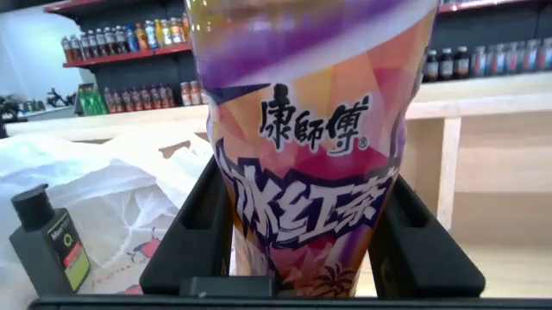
1. Could you estimate how far the bag at (113, 207) is from the camera (inches)? Return JSON.
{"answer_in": 15.2}
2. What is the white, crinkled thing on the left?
A plastic bag
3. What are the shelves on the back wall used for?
They are used for holding and displaying bottles and cans.
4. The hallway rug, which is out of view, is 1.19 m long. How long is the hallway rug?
The hallway rug is 1.19 m long.
5. I want to know how far pixel (442, 216) is from the camera. In inches, please. Return JSON.
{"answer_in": 14.4}
6. Tell me how far into the scene pixel (154, 194) sits, measured from the camera. In inches, please. Return JSON.
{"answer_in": 15.8}
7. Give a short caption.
Gripper holding a colorful drink bottle near shelves
8. how far apart the bag at (113, 207) and pixel (94, 45)
In inches, please. Return JSON.
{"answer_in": 77.7}
